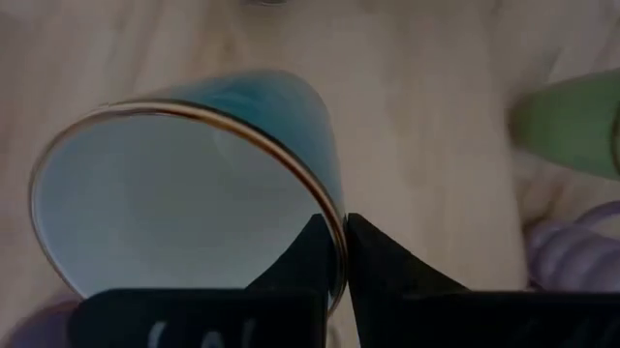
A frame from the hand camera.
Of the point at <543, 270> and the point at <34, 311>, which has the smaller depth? point at <34, 311>
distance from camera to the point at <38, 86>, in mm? 222
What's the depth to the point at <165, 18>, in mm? 231
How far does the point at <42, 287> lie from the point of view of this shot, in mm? 248
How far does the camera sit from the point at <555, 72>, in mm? 318
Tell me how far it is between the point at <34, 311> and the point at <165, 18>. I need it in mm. 254
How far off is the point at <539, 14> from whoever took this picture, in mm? 300
